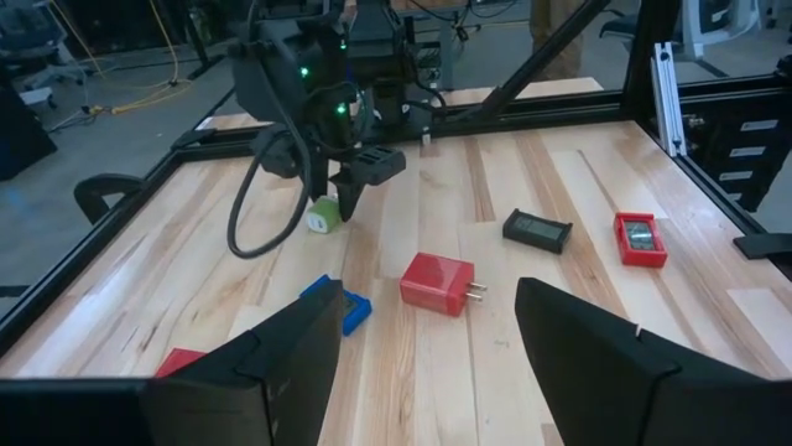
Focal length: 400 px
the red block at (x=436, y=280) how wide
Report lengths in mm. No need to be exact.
60 mm
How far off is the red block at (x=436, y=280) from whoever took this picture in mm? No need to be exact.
365 mm
